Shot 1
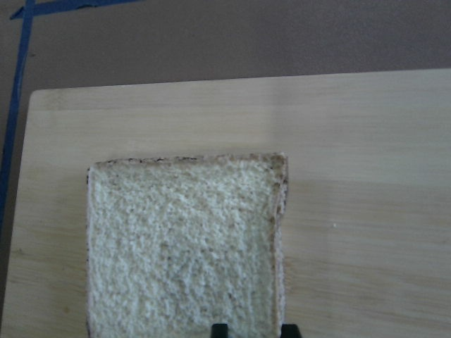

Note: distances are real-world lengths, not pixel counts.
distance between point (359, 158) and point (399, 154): 17 millimetres
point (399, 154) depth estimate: 151 millimetres
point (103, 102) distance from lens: 209 millimetres
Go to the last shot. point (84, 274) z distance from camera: 198 millimetres
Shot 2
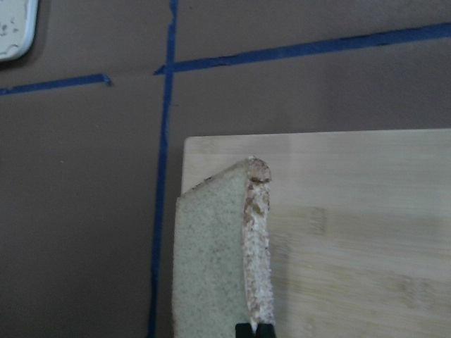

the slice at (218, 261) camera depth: 180 millimetres
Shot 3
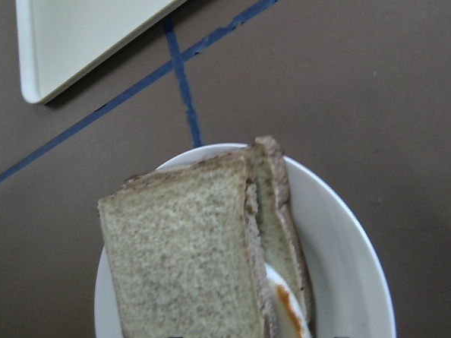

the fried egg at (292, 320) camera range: 183 millimetres
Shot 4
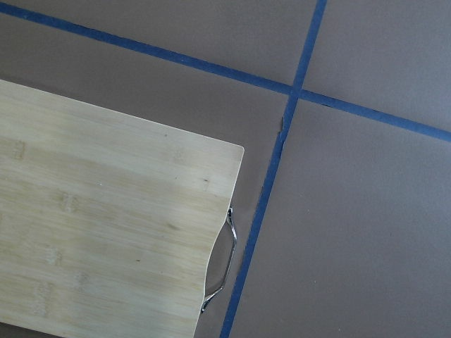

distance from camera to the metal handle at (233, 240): 353 millimetres
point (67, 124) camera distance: 330 millimetres
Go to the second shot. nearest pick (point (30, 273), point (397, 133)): point (397, 133)
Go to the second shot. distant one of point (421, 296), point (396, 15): point (396, 15)
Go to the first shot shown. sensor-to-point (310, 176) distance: 162 millimetres
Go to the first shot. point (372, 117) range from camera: 158 millimetres
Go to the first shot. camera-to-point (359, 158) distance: 156 millimetres
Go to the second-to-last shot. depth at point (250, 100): 262 millimetres
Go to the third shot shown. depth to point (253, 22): 272 millimetres
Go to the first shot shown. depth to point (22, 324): 208 millimetres
